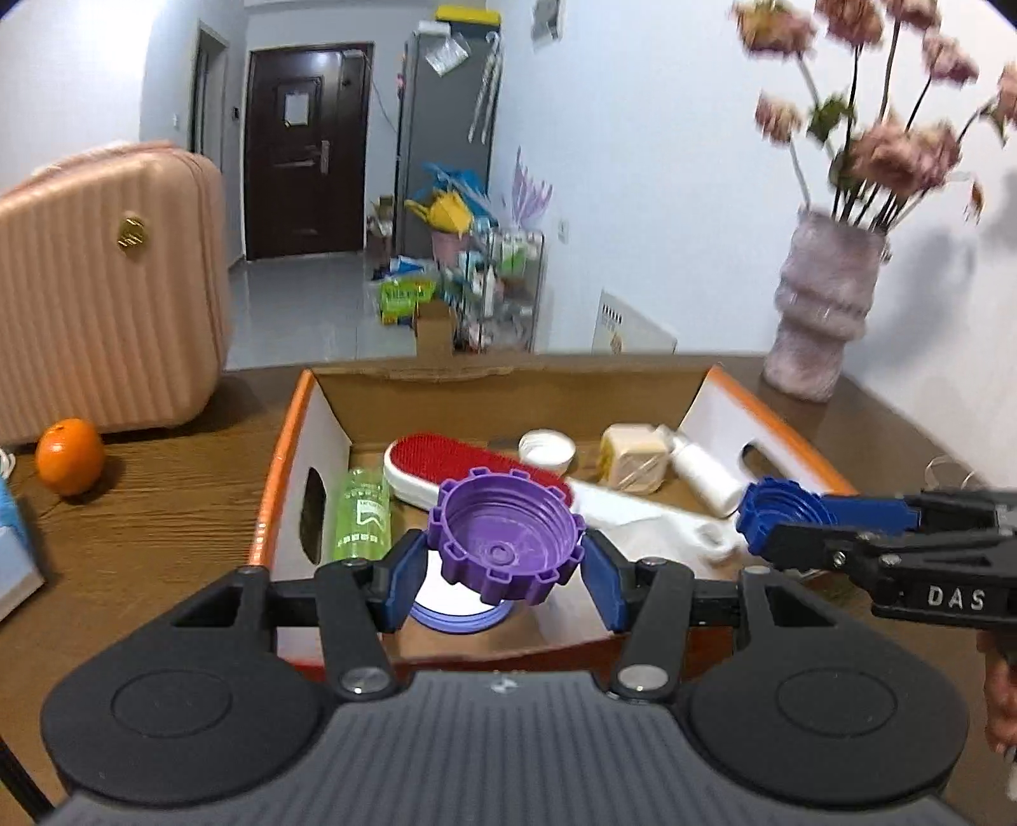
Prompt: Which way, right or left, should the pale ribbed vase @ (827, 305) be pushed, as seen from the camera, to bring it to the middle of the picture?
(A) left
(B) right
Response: A

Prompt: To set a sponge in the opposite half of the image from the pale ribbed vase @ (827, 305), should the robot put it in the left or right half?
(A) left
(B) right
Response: A

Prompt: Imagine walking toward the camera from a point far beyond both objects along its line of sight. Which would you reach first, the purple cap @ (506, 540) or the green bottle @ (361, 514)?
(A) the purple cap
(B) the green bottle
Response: B

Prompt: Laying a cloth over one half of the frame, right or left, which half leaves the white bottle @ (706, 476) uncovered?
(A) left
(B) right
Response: A

